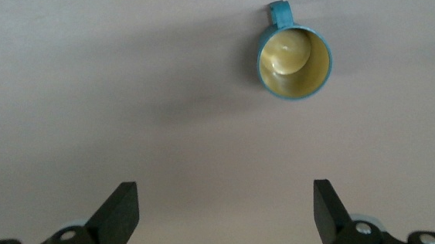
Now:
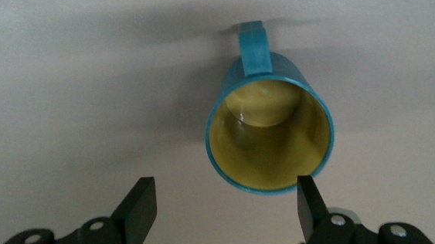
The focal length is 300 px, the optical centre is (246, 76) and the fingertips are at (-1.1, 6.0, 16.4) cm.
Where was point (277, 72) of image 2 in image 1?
[297, 27]
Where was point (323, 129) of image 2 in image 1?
[327, 60]
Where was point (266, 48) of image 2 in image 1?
[289, 12]
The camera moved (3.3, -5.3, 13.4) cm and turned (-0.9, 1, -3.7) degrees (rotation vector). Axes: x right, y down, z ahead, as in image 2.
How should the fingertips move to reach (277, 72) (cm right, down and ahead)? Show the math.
Match in image 1: (297, 27)
Lens distortion: small
Corrected for the turn = (297, 27) rotated by (0.9, -1, 3.7) degrees = (295, 26)
Shift in y = 26 - 72 = -46 px
Pixels from centre = 26 - 76 = -50 px
Depth = (focal length * move down - pixels from centre * move ahead) / shift = (300 * (-5.3) - (-50) * 13.4) / (-46) = (-1590 - (-670)) / (-46) = -920 / (-46) = 20.0 cm
Right of the camera = (x - centre x) * depth / focal length = (277 - 246) * 20.0 / 300 = 2.1 cm
Down from the camera = (y - centre y) * depth / focal length = (72 - 76) * 20.0 / 300 = -0.3 cm
From the fingertips = (right, down, depth) - fingertips = (2.1, -0.3, 20.0) - (-1.1, 6.0, 16.4) = (3.2, -6.3, 3.6) cm
Between the fingers? no
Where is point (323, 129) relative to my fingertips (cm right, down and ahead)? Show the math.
Match in image 1: (327, 60)
Lens distortion: small
Corrected for the turn = (327, 60) rotated by (0.9, -1, 3.7) degrees = (322, 60)
Shift in y = 60 - 129 = -69 px
Pixels from centre = 60 - 76 = -16 px
Depth = (focal length * move down - pixels from centre * move ahead) / shift = (300 * (-5.3) - (-16) * 13.4) / (-69) = (-1590 - (-214.4)) / (-69) = -1375.6 / (-69) = 19.9 cm
Right of the camera = (x - centre x) * depth / focal length = (323 - 246) * 19.9 / 300 = 5.1 cm
Down from the camera = (y - centre y) * depth / focal length = (129 - 76) * 19.9 / 300 = 3.5 cm
From the fingertips = (right, down, depth) - fingertips = (5.1, 3.5, 19.9) - (-1.1, 6.0, 16.4) = (6.2, -2.5, 3.5) cm
Between the fingers? no
